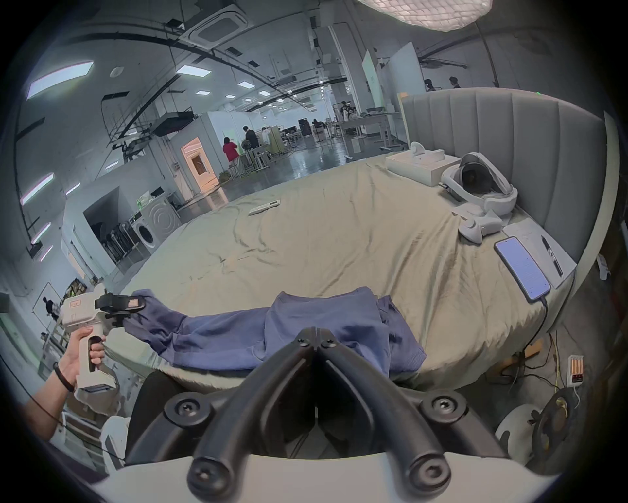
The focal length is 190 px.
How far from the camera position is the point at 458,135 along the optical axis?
1.595 feet

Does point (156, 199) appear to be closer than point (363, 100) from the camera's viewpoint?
Yes

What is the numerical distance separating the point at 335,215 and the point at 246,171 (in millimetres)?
6451

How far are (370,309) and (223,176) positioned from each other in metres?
7.472

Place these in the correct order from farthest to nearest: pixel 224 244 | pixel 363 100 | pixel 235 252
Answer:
pixel 363 100 > pixel 224 244 > pixel 235 252

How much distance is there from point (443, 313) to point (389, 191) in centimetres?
48.4

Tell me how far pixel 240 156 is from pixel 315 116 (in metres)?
3.139

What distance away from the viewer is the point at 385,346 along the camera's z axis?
0.641 ft

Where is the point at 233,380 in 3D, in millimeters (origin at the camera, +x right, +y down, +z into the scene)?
(-138, 219, 252)

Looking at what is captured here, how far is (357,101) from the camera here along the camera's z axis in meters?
4.331

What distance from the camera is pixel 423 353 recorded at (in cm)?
19.9

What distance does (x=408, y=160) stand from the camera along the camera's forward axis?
0.642 metres

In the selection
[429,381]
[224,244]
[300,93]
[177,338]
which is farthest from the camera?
[300,93]

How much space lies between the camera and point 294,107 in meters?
5.657

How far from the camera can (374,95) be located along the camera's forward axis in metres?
3.066

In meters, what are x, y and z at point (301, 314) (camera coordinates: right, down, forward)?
(-0.020, 0.103, 0.293)

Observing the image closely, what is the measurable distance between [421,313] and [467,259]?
0.545 ft

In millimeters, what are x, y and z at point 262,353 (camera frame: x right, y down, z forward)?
(-86, 168, 274)

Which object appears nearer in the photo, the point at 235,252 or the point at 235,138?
the point at 235,252

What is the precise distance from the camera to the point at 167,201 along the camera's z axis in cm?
234.6

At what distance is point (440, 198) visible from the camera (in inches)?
18.81

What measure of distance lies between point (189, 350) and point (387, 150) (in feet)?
12.652

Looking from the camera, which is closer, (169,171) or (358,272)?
(358,272)
